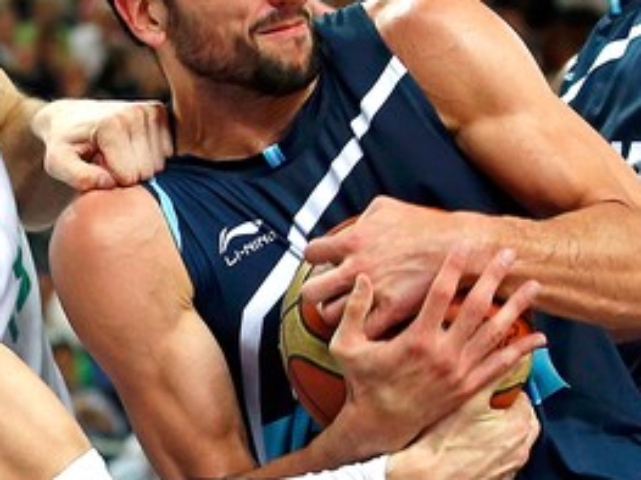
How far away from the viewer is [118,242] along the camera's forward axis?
3.85 m

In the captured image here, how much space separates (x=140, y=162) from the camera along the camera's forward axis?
13.1ft

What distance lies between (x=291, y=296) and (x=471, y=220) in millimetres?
344

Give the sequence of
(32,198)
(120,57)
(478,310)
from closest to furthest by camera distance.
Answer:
(478,310) < (32,198) < (120,57)

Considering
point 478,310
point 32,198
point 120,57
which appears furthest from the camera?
point 120,57

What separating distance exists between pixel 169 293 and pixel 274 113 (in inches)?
15.9

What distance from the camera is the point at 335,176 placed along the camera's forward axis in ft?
12.9

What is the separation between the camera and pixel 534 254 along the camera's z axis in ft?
11.8

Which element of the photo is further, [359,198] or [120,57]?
[120,57]

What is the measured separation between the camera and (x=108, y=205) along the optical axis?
391 cm

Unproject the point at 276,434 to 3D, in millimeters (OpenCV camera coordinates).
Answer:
(-79, 348, 3955)

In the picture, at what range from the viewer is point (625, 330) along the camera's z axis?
373 centimetres

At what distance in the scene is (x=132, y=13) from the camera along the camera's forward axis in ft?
13.5

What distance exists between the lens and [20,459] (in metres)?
3.59

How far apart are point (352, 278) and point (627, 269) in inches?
19.2

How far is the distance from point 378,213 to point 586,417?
1.89ft

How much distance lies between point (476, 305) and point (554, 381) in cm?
44

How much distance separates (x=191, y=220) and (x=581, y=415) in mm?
764

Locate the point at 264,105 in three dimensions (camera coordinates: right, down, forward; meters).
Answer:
(-0.10, -0.24, 3.99)

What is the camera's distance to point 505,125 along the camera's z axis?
3.83 metres

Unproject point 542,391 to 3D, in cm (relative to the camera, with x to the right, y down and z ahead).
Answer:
(39, 26, 384)

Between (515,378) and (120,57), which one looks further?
(120,57)

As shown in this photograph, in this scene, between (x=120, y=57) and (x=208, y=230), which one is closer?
(x=208, y=230)
